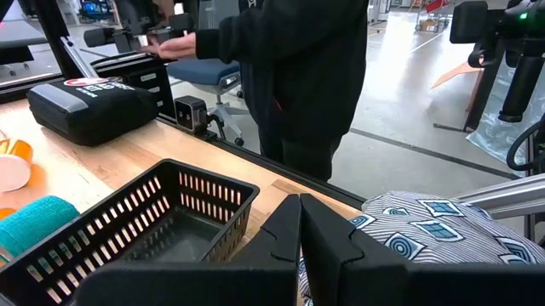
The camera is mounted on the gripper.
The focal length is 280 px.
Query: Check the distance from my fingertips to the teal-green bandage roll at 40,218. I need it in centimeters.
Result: 24.0 centimeters.
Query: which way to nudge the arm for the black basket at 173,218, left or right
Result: Left.
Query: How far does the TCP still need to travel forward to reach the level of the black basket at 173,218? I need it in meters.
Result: 0.142 meters.
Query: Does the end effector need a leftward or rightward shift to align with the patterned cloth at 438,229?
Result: Right.
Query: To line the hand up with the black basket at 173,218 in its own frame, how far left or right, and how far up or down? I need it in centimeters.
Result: Left: 11.3 centimeters, then down: 9.9 centimeters.
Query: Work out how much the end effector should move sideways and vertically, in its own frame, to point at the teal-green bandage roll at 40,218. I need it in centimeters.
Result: Left: 20.7 centimeters, then down: 7.2 centimeters.
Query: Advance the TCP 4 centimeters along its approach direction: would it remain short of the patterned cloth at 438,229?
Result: Yes.
